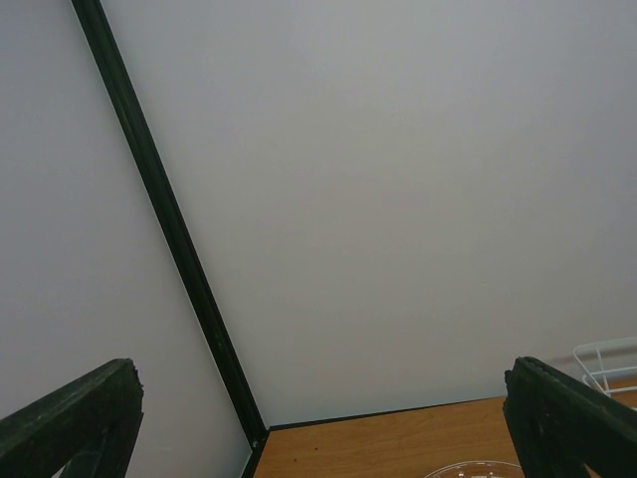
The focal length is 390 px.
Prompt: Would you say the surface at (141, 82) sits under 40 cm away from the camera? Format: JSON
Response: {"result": false}

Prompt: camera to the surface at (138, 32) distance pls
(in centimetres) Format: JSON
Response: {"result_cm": 58.2}

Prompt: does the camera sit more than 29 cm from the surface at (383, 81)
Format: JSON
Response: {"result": true}

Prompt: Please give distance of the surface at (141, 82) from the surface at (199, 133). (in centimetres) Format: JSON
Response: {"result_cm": 12.0}

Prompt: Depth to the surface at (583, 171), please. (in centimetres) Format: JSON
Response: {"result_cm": 52.8}

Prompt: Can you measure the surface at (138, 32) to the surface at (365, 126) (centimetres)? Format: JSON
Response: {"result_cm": 37.2}

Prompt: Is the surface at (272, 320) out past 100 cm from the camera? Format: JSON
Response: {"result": false}

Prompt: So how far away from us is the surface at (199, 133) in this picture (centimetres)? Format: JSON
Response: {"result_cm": 61.1}

